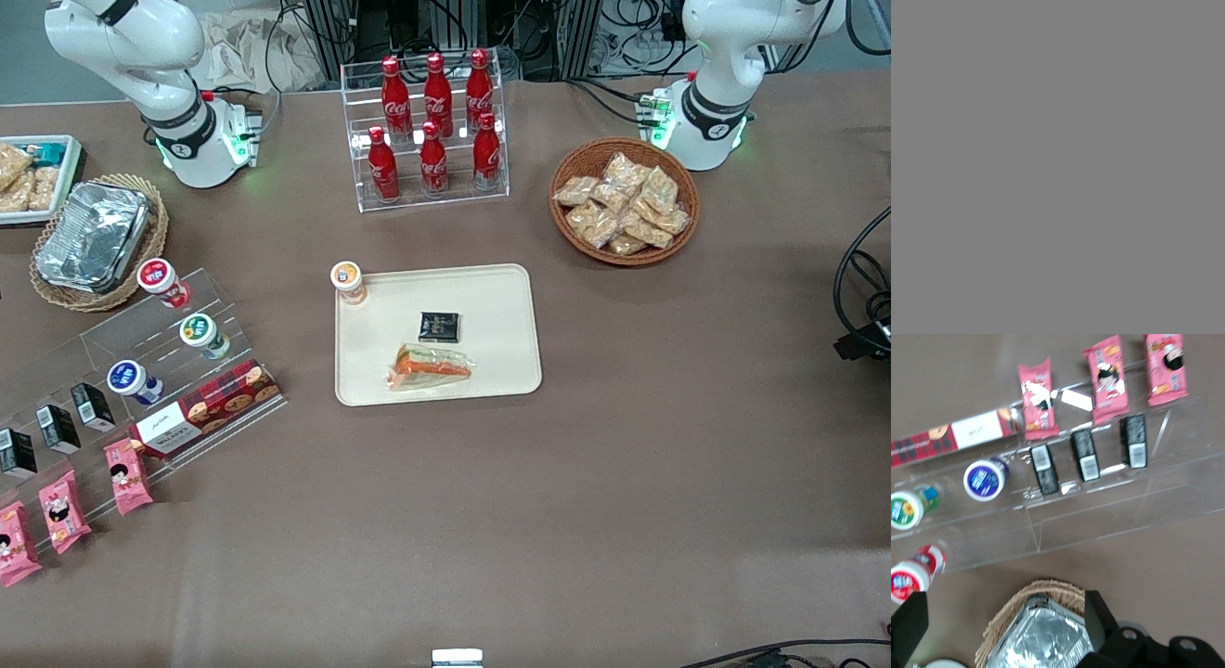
> Which direction and how far sideways to align the fingertips with the silver foil container at pixel (1043, 640)?
1.7 inches right
> Ignoring left-right and up-down, how far ahead of the fingers along the gripper's axis is the silver foil container at pixel (1043, 640)?
~13.7 inches
> how much up/down does the arm need to go, in the gripper's own frame, to face the silver foil container at pixel (1043, 640) straight on
10.7 inches down
